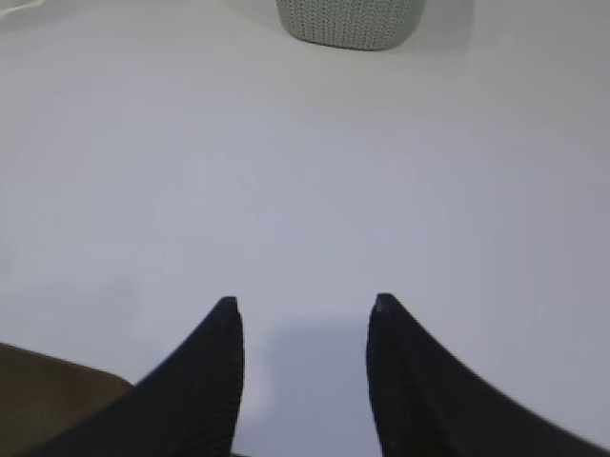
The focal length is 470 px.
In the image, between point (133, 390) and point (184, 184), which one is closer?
point (133, 390)

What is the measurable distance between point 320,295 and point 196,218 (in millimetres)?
116

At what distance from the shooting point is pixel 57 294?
1.099ft

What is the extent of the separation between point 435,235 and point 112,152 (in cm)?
27.6

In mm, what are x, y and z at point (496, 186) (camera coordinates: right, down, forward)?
(157, -21, 390)

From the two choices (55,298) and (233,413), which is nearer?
(233,413)

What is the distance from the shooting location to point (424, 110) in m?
0.433

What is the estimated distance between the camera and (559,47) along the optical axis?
1.570ft

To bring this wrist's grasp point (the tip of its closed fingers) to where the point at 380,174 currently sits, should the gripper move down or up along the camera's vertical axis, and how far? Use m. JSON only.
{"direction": "up", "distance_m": 0.056}

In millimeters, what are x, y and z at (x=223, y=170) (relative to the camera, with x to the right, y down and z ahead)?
(-70, -34, 393)

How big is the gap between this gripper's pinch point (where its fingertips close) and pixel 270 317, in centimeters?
21.5

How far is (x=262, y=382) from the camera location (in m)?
0.307

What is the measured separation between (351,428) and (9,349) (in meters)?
0.232

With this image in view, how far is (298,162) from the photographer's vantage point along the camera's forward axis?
0.400m

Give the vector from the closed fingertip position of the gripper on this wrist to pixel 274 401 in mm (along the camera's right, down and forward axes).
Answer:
(-20, 97, 180)

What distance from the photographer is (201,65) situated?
0.458 metres

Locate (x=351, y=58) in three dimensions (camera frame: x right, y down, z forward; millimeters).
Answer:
(44, -152, 467)

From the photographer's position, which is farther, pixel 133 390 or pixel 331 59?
pixel 331 59

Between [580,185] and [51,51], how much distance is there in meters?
0.502

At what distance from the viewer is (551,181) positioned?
0.393 m

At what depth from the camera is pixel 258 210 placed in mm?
374

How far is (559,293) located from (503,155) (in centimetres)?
12.6

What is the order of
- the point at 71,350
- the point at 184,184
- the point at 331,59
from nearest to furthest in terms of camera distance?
1. the point at 71,350
2. the point at 184,184
3. the point at 331,59

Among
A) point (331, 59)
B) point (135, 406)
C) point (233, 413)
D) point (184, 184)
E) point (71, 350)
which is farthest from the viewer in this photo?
point (331, 59)

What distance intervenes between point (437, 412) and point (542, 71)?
0.474 m

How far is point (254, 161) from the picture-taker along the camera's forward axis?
0.399m

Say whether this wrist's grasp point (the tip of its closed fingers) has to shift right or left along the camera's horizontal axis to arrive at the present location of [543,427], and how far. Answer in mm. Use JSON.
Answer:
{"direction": "right", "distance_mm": 34}
